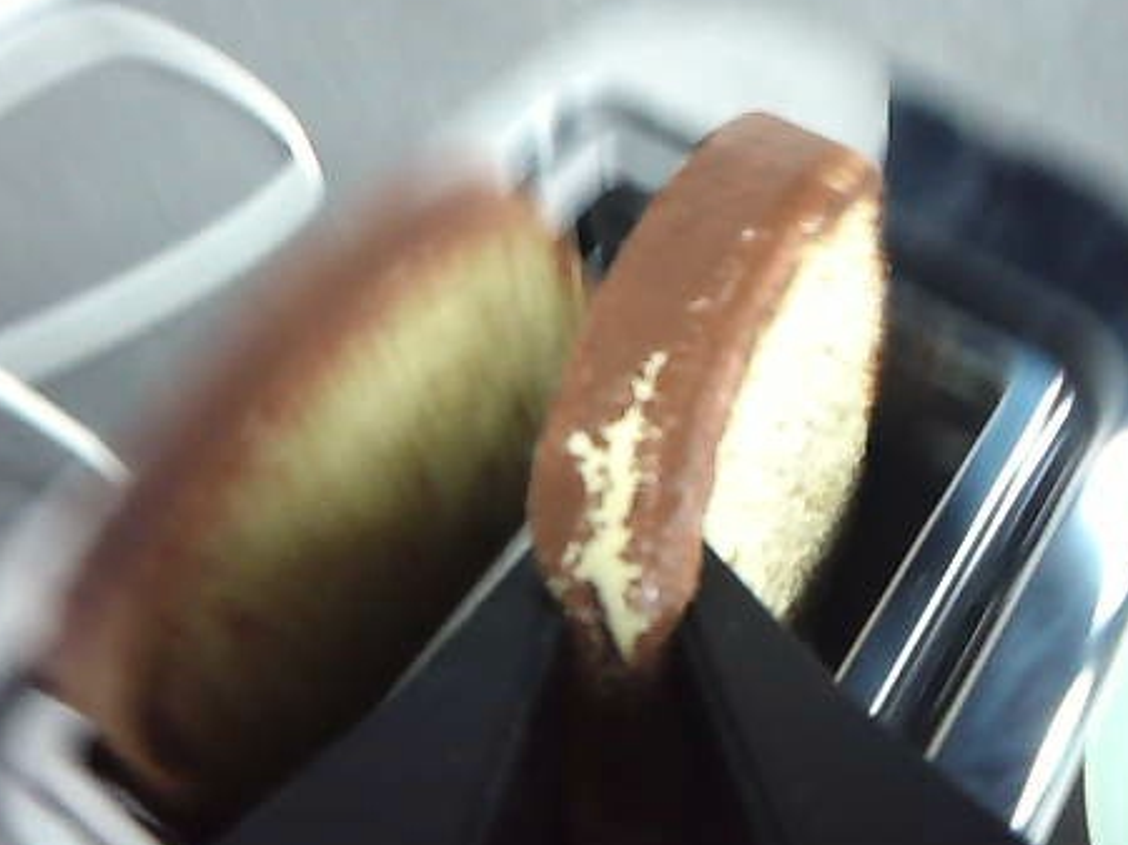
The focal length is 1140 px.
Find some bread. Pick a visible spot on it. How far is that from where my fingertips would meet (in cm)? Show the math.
Where the fingertips would meet: pixel (629, 555), depth ≈ 12.3 cm
Bread: pixel (319, 500), depth ≈ 16.7 cm
Forward = object depth - fingertip depth = 16.7 - 12.3 = 4.4 cm
Right of the fingertips ≈ -4.5 cm
Down from the fingertips ≈ 0.2 cm
Distance = sqrt(forward^2 + right^2 + down^2) = sqrt(4.4^2 + (-4.5)^2 + 0.2^2) = 6.3 cm
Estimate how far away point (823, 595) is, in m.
0.18
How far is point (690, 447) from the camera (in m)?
0.09
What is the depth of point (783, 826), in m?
0.07
